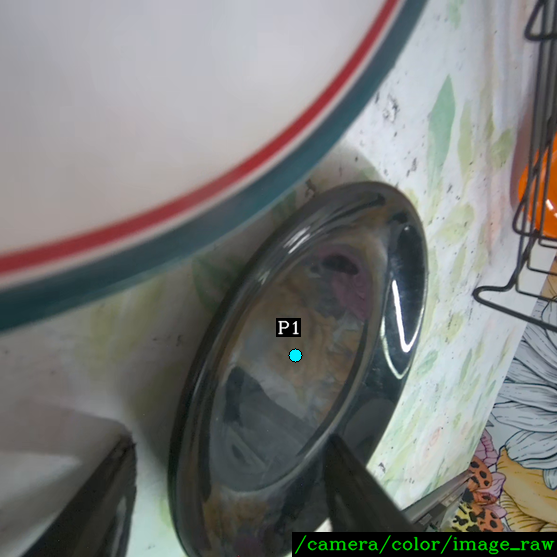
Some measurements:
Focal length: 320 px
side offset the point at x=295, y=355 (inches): right by 1.0
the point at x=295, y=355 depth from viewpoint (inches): 4.7
